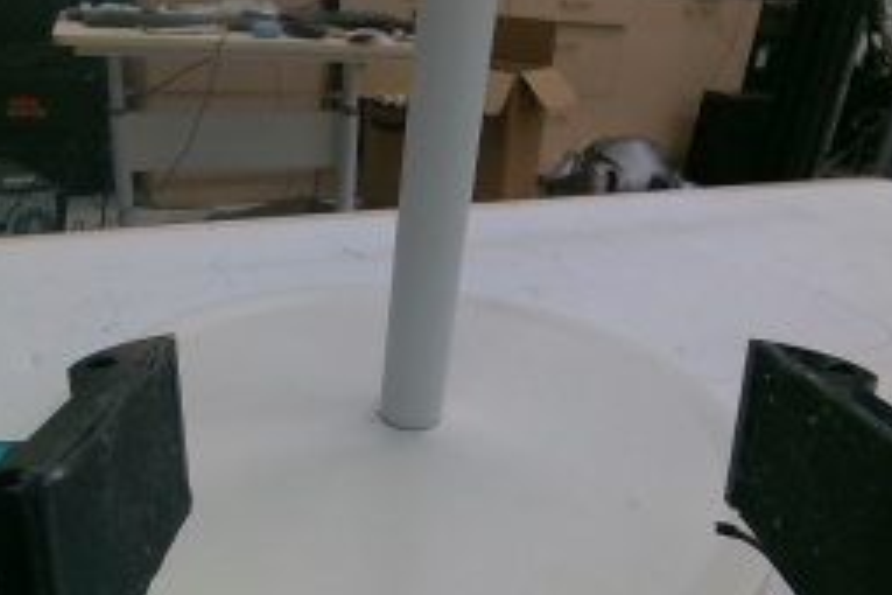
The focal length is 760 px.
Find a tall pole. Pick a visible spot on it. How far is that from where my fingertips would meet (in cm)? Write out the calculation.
Where the fingertips would meet: pixel (454, 388), depth ≈ 11.2 cm
Tall pole: pixel (439, 173), depth ≈ 19.5 cm
Forward = object depth - fingertip depth = 19.5 - 11.2 = 8.3 cm
Right of the fingertips ≈ 0.4 cm
Down from the fingertips ≈ -5.0 cm
Straight-line distance = √(forward² + right² + down²) = √(8.3² + 0.4² + (-5.0)²) = 9.7 cm
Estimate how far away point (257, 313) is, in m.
0.29
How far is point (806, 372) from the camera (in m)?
0.09
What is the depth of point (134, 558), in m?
0.08
